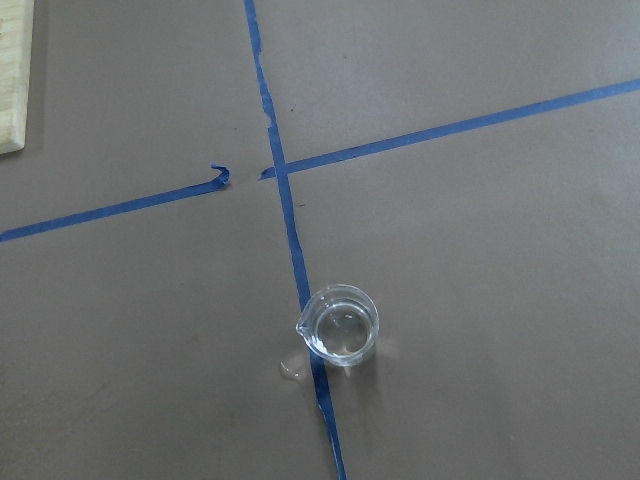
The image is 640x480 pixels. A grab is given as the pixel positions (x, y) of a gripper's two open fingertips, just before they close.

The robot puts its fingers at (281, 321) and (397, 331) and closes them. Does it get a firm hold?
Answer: Yes

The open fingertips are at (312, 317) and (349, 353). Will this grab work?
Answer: No

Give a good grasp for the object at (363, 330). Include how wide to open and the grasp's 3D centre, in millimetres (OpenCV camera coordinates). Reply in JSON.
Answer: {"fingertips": [[285, 323], [392, 335]], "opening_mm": 82, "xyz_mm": [13, 69, 349]}

